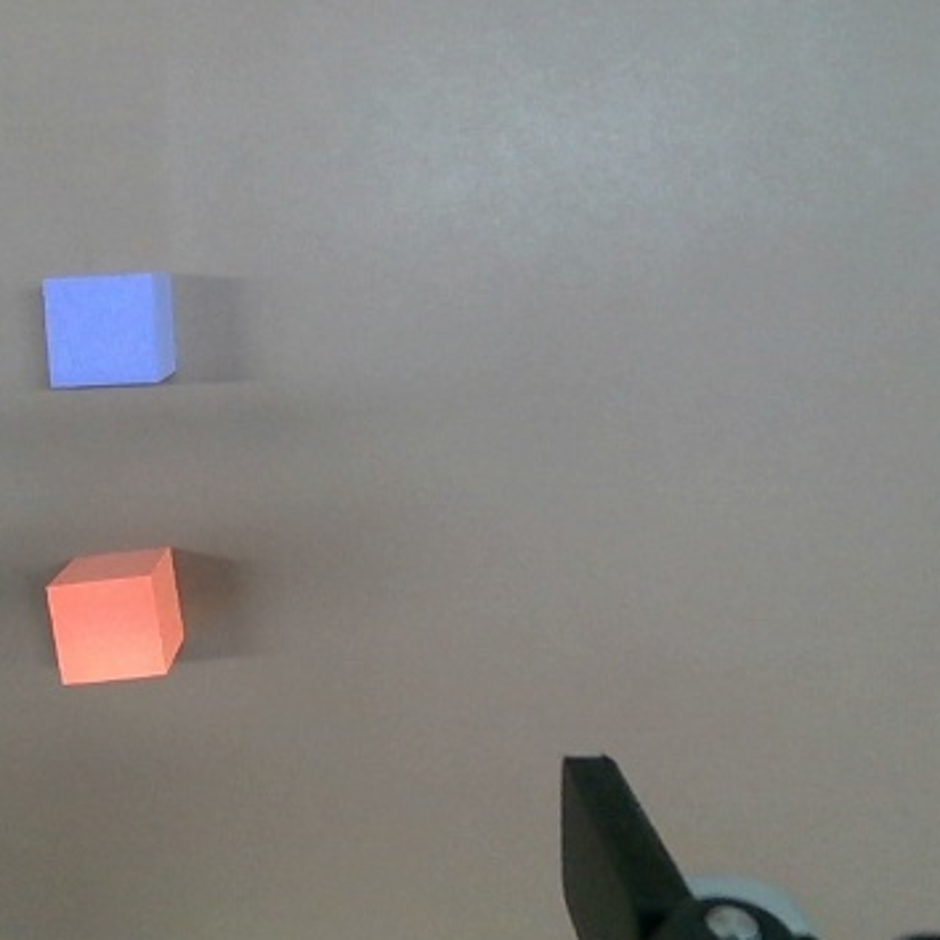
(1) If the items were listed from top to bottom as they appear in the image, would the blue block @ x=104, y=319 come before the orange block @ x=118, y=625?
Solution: yes
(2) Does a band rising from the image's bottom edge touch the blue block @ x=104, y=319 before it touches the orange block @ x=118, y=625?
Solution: no
